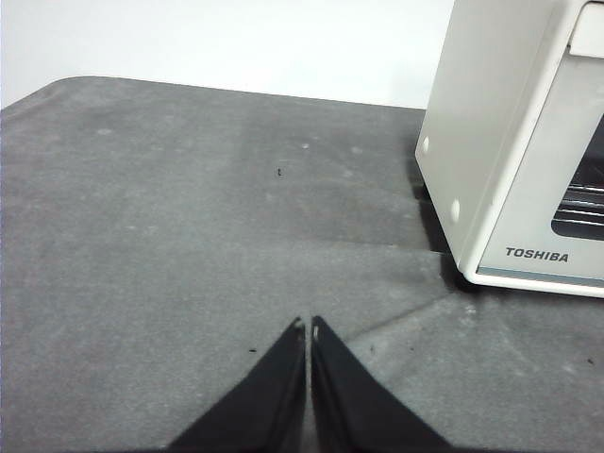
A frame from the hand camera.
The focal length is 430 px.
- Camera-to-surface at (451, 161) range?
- approximately 34 centimeters
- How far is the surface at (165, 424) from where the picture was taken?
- approximately 22 centimeters
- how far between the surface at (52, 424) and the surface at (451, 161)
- approximately 31 centimeters
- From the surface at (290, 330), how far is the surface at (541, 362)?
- approximately 23 centimeters
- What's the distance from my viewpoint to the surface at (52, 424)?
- approximately 21 centimeters
